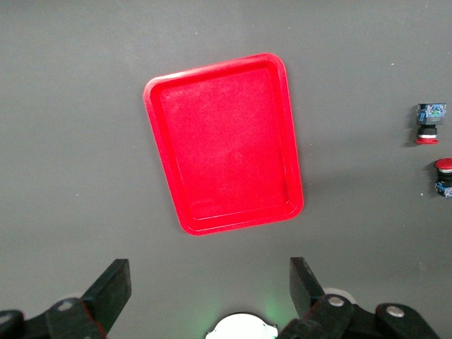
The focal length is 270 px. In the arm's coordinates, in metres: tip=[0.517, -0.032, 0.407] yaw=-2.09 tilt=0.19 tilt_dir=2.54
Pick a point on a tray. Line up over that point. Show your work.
Tray: pixel (220, 116)
Spot straight below the gripper: (225, 147)
Error right in the picture ≈ -0.009 m
Error up in the picture ≈ 0.062 m
Picture right, in the arm's axes = (cos(yaw), sin(yaw)) = (cos(-2.09), sin(-2.09)) = (-0.496, -0.868)
Picture up, in the arm's axes = (-sin(yaw), cos(yaw)) = (0.868, -0.496)
Move = error right × picture right + error up × picture up = -0.009 × (-0.496, -0.868) + 0.062 × (0.868, -0.496) = (0.058, -0.023) m
New position = tip + move = (0.517, -0.032) + (0.058, -0.023) = (0.575, -0.055) m
Length of the move = √(0.058² + (-0.023)²) = 0.062 m
Lined up before the move (within 0.02 m)? 0.062 ≥ 0.02, so no
